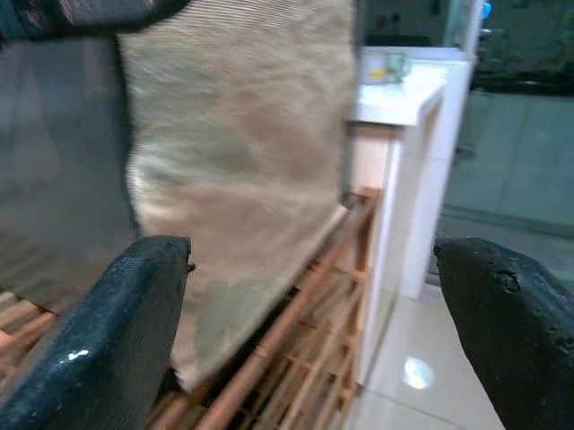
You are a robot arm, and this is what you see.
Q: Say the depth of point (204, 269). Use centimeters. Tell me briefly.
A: 25.4 cm.
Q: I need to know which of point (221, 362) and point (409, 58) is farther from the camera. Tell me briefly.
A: point (409, 58)
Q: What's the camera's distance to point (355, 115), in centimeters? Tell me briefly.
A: 52.3 cm or so.
